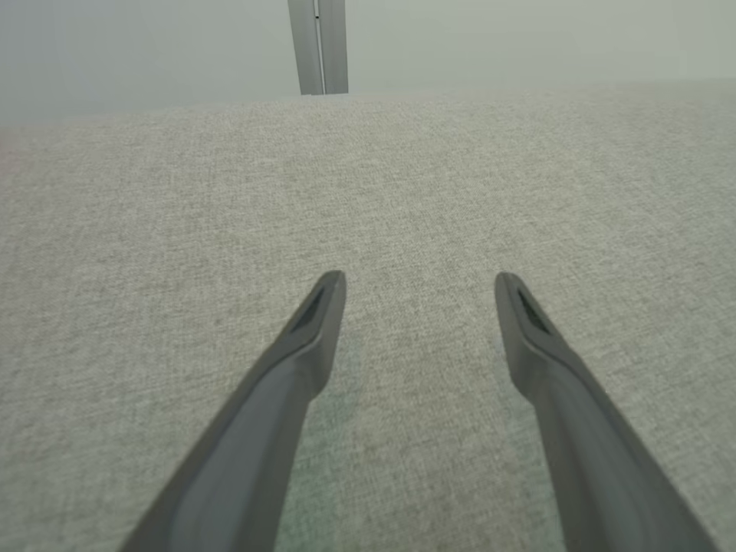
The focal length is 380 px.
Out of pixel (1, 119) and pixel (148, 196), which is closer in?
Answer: pixel (148, 196)
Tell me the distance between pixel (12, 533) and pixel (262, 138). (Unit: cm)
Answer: 18.9 cm
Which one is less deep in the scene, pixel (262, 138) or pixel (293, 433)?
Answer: pixel (293, 433)
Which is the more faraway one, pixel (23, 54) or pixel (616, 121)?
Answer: pixel (23, 54)
